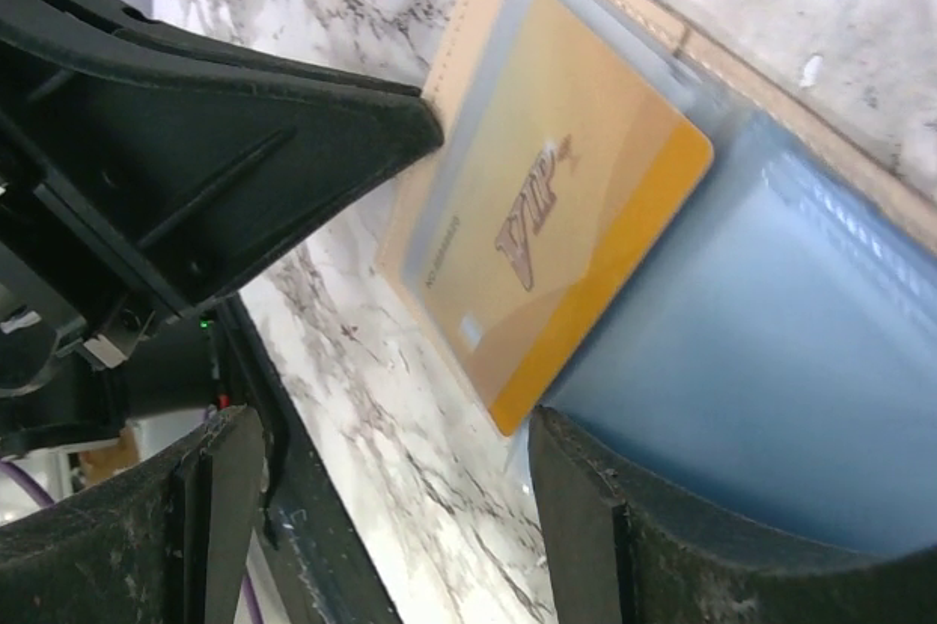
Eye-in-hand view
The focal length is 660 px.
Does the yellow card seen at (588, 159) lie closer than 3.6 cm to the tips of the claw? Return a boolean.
False

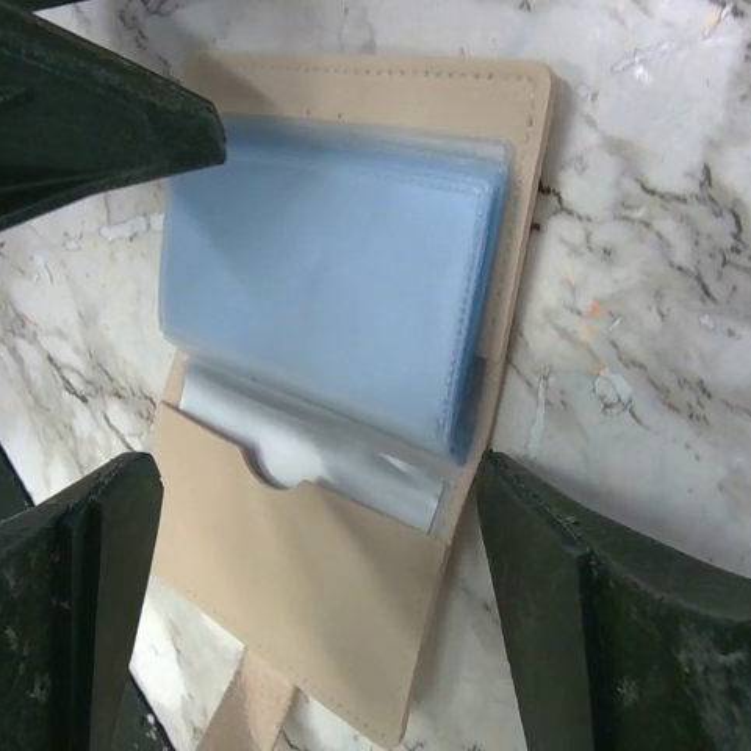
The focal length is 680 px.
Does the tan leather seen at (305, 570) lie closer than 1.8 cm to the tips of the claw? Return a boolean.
False

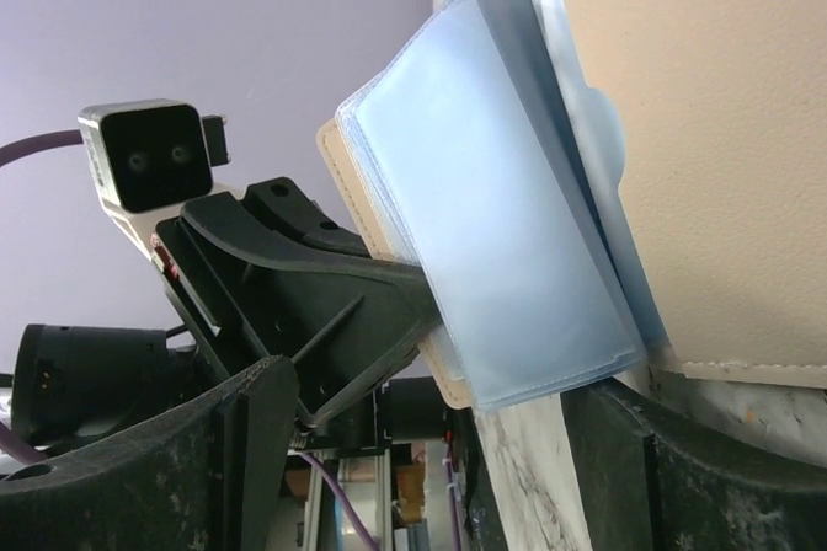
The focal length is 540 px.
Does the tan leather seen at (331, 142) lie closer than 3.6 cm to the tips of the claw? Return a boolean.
False

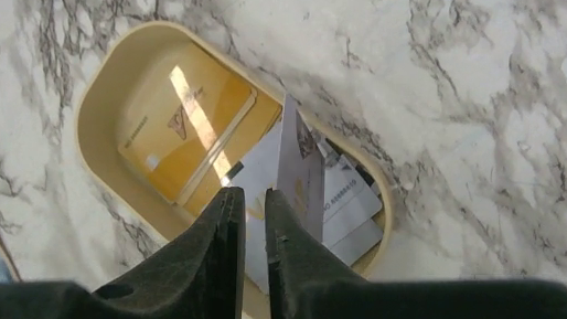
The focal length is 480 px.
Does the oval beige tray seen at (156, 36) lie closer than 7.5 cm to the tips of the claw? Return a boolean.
False

